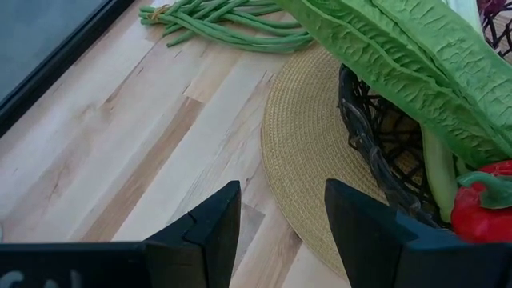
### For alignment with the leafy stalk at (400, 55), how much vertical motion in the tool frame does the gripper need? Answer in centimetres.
up by 5.4 centimeters

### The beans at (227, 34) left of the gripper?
yes

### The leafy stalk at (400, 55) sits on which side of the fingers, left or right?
right

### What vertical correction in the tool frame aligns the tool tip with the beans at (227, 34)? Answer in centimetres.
up by 8.0 centimeters

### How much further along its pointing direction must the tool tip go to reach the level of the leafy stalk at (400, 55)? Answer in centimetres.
8.3 centimeters

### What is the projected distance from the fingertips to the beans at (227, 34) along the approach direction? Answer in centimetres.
29.4 centimeters

